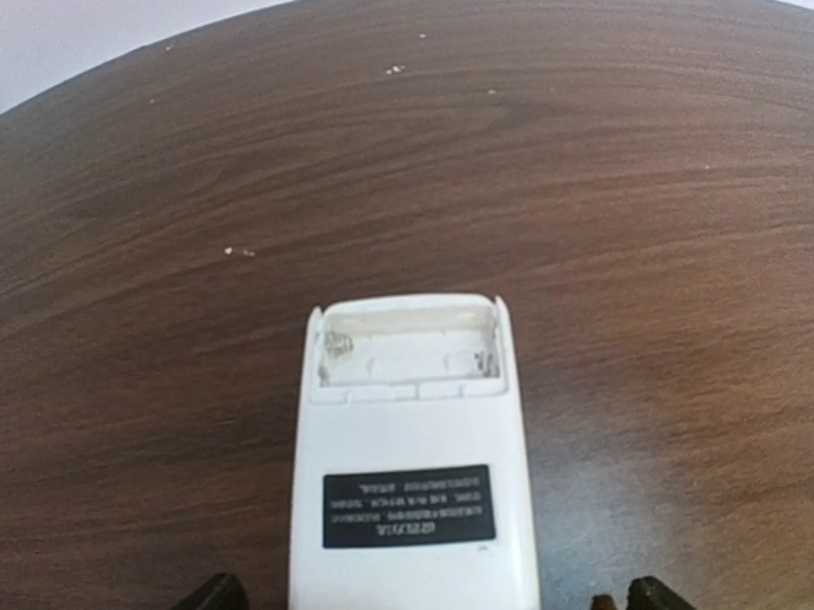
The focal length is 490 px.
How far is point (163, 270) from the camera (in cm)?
16.5
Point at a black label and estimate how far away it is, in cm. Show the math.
Position in the image: (420, 507)
Edges: (324, 513), (491, 502)
Apparent size = √((491 − 324)² + (513 − 502)²) = 167 px
Actual size ≈ 3.6 cm
Depth = focal length × actual size ÷ apparent size = 490 × 3.6 ÷ 167 = 10.6 cm
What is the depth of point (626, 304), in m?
0.146
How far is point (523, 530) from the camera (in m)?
0.097
